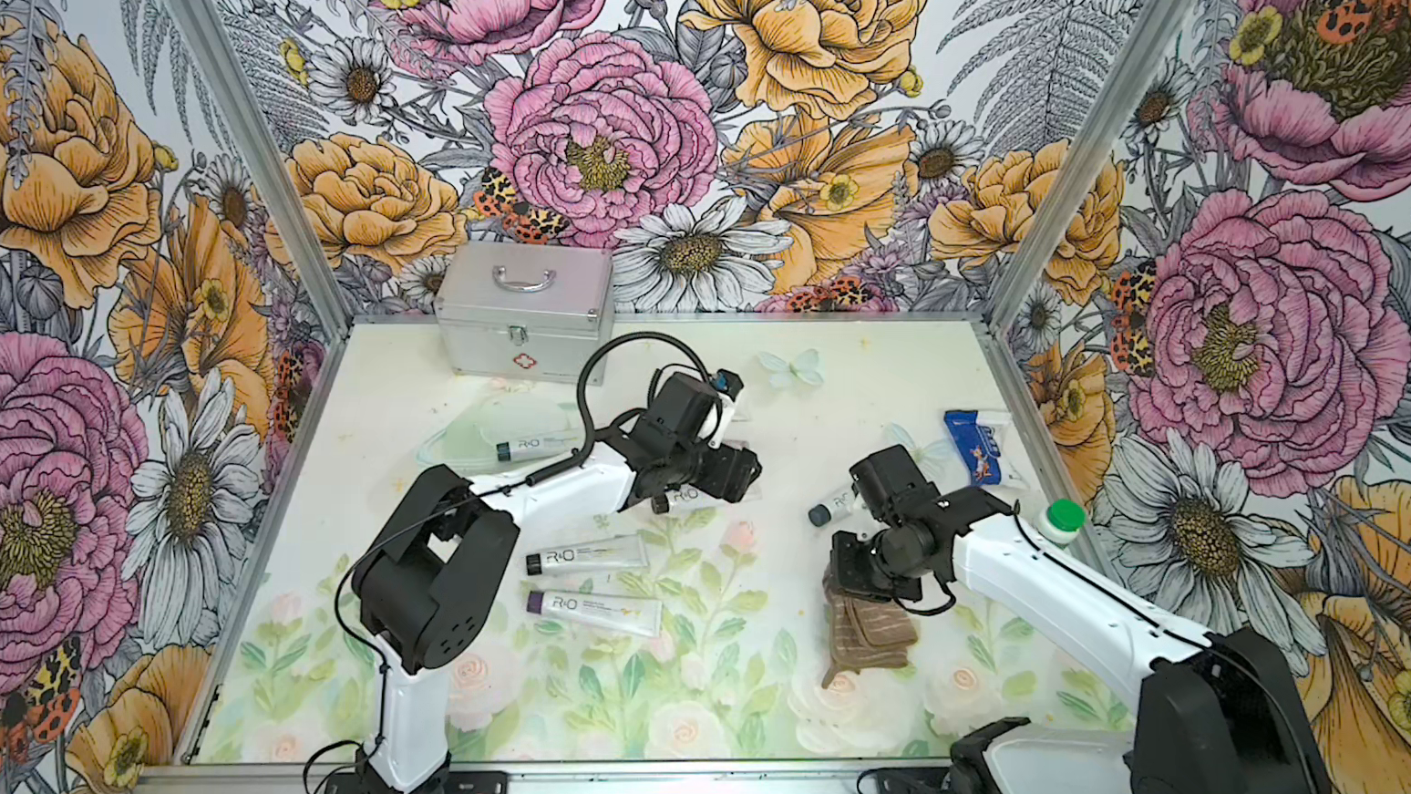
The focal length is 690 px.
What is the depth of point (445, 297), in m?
1.050
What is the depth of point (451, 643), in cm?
52.1
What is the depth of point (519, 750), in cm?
79.8
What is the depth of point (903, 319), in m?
1.275
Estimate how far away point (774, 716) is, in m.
0.822
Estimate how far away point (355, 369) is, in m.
1.167
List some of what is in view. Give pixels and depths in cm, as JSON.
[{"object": "blue bandage packet", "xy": [980, 449], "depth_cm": 102.1}]
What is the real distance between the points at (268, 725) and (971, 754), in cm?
77.3
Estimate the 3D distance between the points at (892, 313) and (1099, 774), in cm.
88.5
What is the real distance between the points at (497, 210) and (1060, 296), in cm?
91.1
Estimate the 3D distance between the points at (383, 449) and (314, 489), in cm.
11.1
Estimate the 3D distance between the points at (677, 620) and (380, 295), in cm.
77.8
